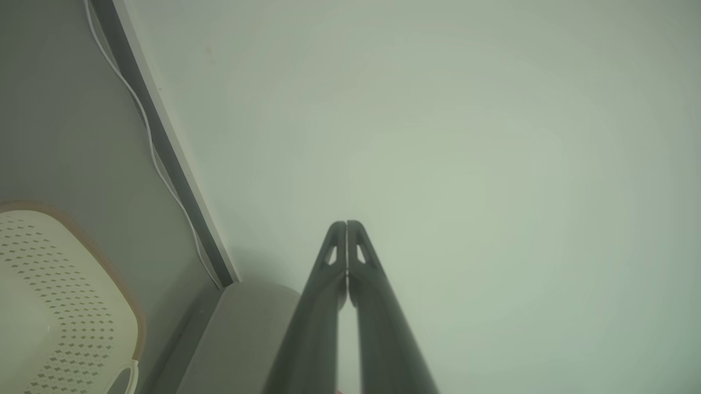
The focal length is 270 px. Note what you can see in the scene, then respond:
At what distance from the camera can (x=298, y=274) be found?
0.880m

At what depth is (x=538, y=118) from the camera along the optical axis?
568mm

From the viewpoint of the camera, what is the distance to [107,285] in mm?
363

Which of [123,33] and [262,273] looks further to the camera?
[262,273]

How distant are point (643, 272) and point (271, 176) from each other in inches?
44.42

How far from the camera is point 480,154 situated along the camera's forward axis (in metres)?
0.622

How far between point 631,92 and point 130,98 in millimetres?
1075

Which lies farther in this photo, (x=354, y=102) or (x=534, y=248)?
(x=534, y=248)

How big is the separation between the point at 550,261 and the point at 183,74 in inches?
42.09

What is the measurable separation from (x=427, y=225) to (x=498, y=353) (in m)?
0.718

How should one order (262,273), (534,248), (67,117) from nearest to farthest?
(67,117) < (534,248) < (262,273)

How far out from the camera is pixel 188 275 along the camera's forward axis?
744mm

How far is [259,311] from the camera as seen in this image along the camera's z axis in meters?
0.667

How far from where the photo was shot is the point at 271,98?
0.582m

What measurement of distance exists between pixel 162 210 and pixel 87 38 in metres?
0.384

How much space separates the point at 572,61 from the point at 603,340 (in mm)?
1029

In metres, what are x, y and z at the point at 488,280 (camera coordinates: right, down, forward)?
(0.426, 0.226, 0.834)

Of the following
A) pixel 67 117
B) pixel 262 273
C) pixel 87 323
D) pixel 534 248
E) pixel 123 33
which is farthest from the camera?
pixel 262 273

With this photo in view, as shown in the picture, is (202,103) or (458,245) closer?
(202,103)

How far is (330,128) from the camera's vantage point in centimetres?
61.3

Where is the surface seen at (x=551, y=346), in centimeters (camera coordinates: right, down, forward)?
(76.4, 53.1, 99.6)

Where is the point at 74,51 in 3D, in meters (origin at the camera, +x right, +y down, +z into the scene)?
(-0.508, -0.287, 0.446)

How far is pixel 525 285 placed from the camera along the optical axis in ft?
2.731
